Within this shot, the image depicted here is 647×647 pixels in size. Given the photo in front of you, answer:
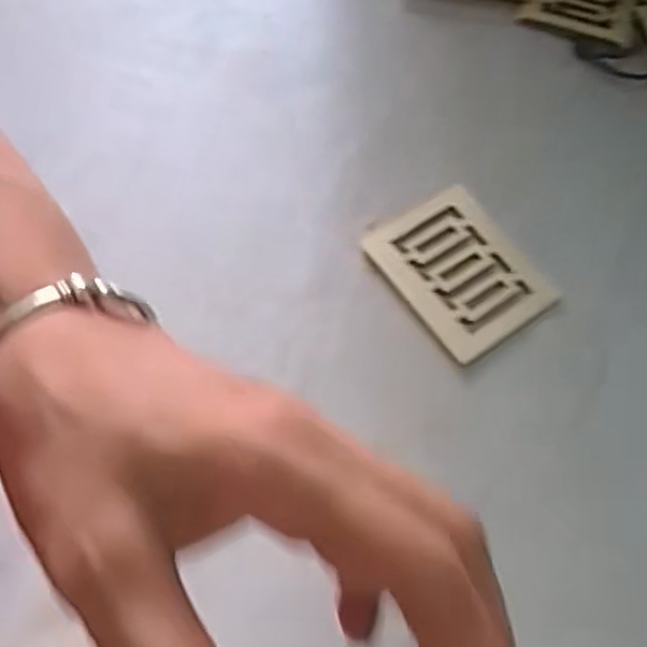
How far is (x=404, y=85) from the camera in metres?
0.411

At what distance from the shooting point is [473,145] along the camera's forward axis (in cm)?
40.0

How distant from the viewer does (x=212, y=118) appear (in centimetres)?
40.2

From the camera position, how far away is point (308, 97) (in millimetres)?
405

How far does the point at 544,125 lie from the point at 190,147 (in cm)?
19.8

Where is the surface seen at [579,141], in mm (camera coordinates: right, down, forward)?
(144, -102, 409)

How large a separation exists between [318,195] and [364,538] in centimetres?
25.3

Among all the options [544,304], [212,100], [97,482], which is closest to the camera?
[97,482]

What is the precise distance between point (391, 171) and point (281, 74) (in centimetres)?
8.7

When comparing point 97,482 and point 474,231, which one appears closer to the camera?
point 97,482

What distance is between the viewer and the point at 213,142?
39.6 cm

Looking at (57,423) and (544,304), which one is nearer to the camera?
(57,423)

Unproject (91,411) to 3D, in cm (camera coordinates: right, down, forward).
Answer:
(-5.0, 1.9, 15.8)

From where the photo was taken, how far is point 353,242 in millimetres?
367

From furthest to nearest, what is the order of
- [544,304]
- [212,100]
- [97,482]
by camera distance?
[212,100], [544,304], [97,482]

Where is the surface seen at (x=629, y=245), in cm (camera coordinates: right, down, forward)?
(16.2, -4.1, 38.7)

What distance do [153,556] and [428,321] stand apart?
0.222 meters

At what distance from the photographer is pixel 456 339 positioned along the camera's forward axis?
348 mm

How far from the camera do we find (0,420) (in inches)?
6.49

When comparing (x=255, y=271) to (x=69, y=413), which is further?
(x=255, y=271)

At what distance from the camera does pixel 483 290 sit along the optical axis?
0.359 meters

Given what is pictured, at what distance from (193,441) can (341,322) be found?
202 mm

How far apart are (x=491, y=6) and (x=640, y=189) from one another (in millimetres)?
145
